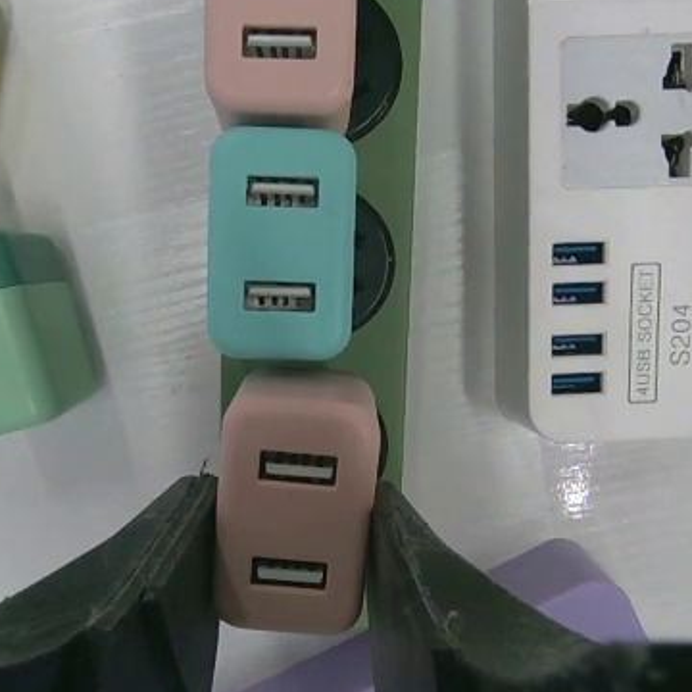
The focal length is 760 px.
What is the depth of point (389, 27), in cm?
16.9
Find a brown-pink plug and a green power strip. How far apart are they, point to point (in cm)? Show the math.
Brown-pink plug: pixel (296, 506), depth: about 12.1 cm
Green power strip: pixel (387, 352), depth: about 18.2 cm
Gap in the image plane: about 3.5 cm
Depth gap = 18.2 - 12.1 = 6.1 cm
Straight-line distance = sqrt(gap in the image plane^2 + depth gap^2) = sqrt(3.5^2 + 6.1^2) = 7.0 cm
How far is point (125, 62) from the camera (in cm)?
19.6
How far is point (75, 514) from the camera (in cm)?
21.5
